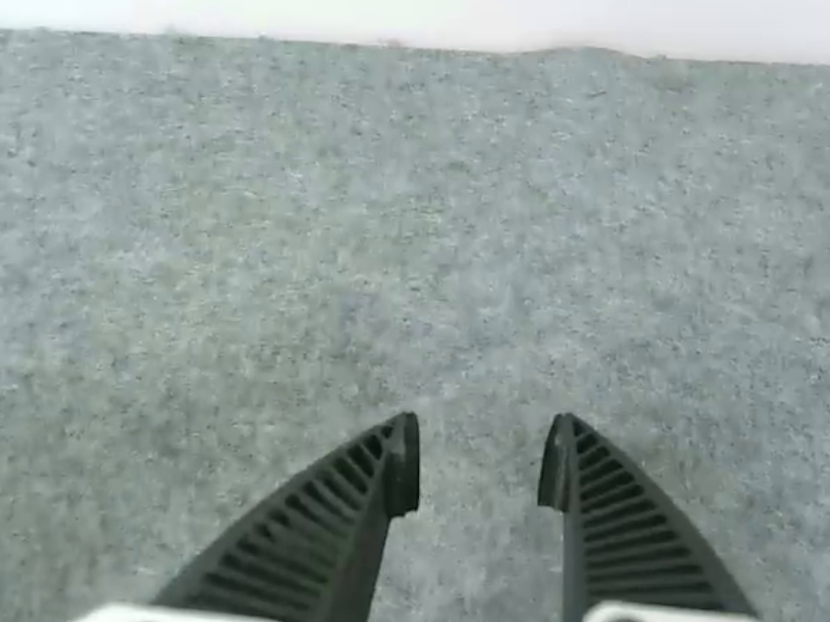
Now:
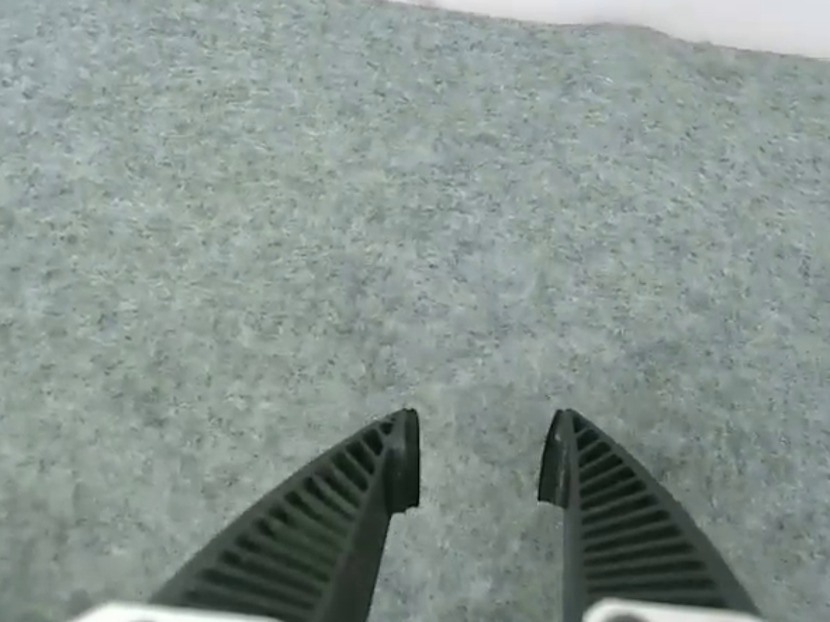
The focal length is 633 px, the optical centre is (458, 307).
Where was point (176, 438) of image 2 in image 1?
[190, 465]
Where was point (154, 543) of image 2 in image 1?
[175, 561]
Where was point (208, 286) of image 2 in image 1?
[210, 324]
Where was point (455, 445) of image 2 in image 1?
[445, 452]
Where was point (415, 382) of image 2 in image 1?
[405, 397]
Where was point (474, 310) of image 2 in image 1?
[456, 326]
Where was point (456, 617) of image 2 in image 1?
[455, 607]
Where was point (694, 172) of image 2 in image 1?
[654, 180]
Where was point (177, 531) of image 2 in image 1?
[196, 548]
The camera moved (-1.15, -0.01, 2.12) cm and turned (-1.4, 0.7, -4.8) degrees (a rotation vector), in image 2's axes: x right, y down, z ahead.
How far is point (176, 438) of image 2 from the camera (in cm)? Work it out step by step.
In image 1: (190, 465)
Lens distortion: small
Without the rotation = (190, 465) rotated by (1.4, -0.7, 4.8) degrees = (171, 426)
Disparity in y = 426 - 438 = -12 px
Pixels from centre = 426 - 307 = 119 px
Depth = (focal length · move down - pixels from centre · move ahead) / disparity = (633 · (-0.01) - 119 · 2.12) / (-12) = (-6.33 - 252.28) / (-12) = -258.61 / (-12) = 21.6 cm
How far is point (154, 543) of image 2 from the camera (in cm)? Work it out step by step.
In image 1: (175, 561)
Lens distortion: small
Without the rotation = (175, 561) rotated by (1.4, -0.7, 4.8) degrees = (149, 520)
Disparity in y = 520 - 543 = -23 px
Pixels from centre = 520 - 307 = 213 px
Depth = (focal length · move down - pixels from centre · move ahead) / disparity = (633 · (-0.01) - 213 · 2.12) / (-23) = (-6.33 - 451.56) / (-23) = -457.89 / (-23) = 19.9 cm
